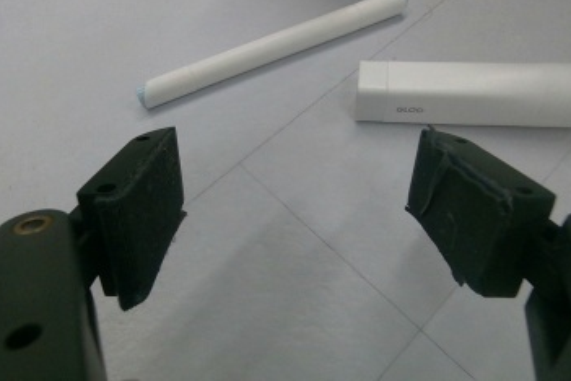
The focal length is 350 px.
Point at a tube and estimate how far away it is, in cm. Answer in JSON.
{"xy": [485, 93], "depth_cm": 13.3}
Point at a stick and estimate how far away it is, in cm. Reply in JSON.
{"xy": [270, 46], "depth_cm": 17.6}
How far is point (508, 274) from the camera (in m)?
0.077
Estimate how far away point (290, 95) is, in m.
0.170
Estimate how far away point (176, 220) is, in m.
0.104
